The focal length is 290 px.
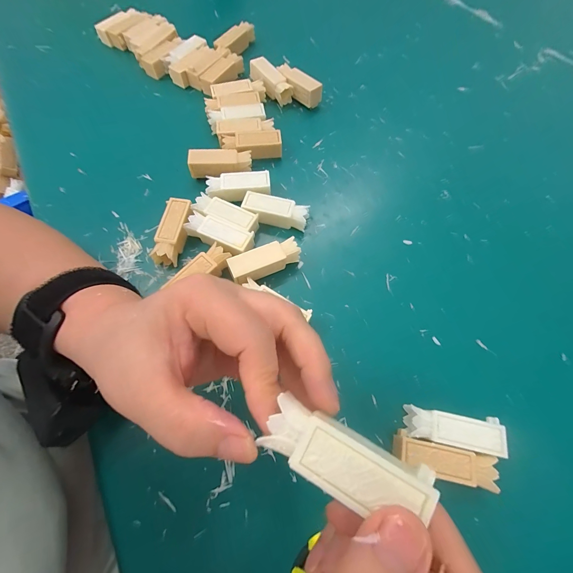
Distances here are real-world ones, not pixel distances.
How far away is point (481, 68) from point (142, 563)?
60.2cm

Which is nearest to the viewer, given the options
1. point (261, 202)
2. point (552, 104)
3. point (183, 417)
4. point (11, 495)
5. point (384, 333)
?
point (183, 417)

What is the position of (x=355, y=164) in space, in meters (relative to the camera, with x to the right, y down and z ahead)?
(0.074, -0.130, 0.312)

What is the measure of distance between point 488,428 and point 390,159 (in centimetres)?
26.0

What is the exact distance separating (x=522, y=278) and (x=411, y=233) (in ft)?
0.334

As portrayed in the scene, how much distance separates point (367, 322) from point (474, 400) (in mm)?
96

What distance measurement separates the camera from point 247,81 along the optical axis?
338 mm

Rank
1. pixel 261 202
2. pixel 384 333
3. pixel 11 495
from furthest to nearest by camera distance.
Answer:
pixel 261 202, pixel 384 333, pixel 11 495

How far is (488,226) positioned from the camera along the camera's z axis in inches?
11.02

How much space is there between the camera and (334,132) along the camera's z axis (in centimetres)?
33.0

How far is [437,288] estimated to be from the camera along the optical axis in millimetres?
256

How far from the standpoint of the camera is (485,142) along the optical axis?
32.5 centimetres

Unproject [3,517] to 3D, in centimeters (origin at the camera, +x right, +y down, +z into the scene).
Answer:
(-15.3, 12.5, 15.8)

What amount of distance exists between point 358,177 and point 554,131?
235 millimetres

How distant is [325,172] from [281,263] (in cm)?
12.5

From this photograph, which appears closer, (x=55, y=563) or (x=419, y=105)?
(x=55, y=563)

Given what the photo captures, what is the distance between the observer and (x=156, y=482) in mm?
200

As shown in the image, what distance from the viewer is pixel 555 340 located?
0.782ft

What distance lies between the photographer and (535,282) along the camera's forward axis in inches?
10.13

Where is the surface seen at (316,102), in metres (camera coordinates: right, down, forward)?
(0.035, -0.214, 0.339)

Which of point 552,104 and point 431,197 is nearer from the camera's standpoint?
point 431,197

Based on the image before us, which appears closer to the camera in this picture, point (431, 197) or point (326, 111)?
point (431, 197)

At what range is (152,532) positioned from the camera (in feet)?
0.619
